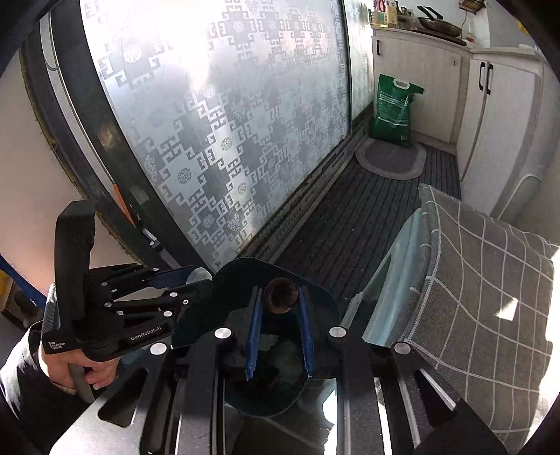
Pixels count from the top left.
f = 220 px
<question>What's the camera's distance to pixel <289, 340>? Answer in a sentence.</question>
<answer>Along the camera's viewing axis, pixel <289, 340> is 0.512 meters out.</answer>
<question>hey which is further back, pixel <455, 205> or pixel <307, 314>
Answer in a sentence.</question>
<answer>Of pixel <455, 205> and pixel <307, 314>, the one sitting further away is pixel <455, 205>.</answer>
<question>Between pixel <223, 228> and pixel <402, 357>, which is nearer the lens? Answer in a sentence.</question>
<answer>Comparing how far pixel <402, 357> and pixel <223, 228> are from the camera, the nearer is pixel <402, 357>.</answer>
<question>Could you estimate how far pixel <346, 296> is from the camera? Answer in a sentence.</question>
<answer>The camera is separated from pixel <346, 296> by 0.582 meters.</answer>
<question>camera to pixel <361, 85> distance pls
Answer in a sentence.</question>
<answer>The distance from the camera to pixel <361, 85> comes out to 0.957 meters.</answer>
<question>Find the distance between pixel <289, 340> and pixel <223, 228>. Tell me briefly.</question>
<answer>Straight-line distance, pixel <289, 340> to pixel <223, 228>: 0.328 meters.</answer>
